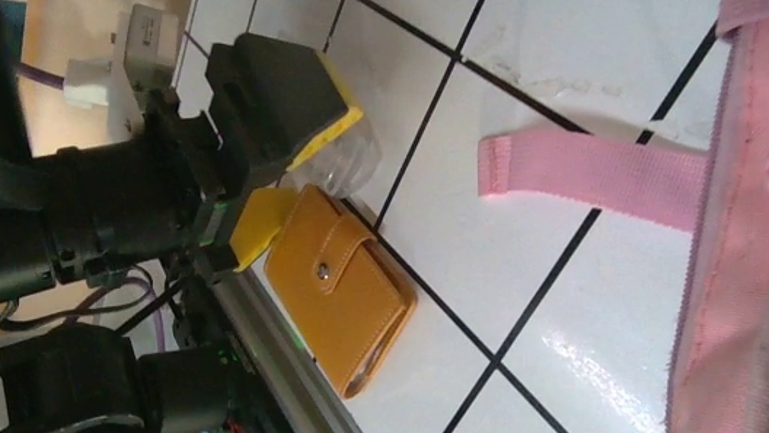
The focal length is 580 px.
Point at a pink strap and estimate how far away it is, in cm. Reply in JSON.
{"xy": [653, 184], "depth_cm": 19.1}
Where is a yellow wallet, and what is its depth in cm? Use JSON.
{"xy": [345, 293], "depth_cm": 31.2}
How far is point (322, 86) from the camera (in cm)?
25.4
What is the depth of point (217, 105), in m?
0.241
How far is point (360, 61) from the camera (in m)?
0.321
